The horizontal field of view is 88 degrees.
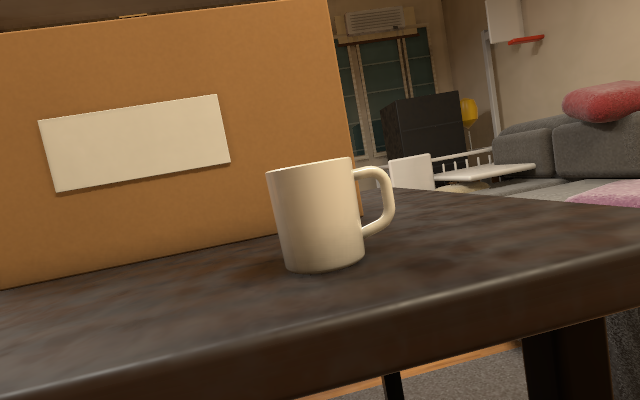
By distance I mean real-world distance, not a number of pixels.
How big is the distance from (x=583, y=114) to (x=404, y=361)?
207.7 cm

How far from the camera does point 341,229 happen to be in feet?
0.90

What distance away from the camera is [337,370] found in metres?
0.19

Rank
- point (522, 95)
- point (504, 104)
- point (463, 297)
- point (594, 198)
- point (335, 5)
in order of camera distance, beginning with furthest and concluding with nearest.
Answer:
point (335, 5) > point (504, 104) > point (522, 95) > point (594, 198) > point (463, 297)

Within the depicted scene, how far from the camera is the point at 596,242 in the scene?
236 mm

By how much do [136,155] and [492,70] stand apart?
10.963 ft

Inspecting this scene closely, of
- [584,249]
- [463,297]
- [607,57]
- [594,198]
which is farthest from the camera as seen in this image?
[607,57]

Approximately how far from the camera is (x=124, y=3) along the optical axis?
3.04m

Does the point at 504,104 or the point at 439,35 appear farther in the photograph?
the point at 439,35

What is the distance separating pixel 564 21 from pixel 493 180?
3.992 feet

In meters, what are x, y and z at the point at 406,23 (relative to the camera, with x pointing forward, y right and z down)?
(3.635, 0.953, -1.945)

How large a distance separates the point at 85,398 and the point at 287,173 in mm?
185

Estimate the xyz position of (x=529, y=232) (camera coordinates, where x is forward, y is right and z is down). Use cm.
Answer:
(28.8, 18.3, 2.8)

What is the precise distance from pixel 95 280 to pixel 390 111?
2911mm

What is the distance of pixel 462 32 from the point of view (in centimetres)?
344.3

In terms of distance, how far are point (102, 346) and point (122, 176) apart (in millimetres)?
314

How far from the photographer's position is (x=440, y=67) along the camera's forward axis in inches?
147.77

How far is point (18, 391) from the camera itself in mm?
176

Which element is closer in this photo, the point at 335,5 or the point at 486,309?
the point at 486,309

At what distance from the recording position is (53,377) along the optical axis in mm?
184

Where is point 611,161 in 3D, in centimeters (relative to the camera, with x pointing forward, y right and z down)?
(173.3, 153.2, -20.2)

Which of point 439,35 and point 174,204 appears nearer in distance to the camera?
point 174,204

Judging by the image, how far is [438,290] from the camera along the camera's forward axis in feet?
0.68
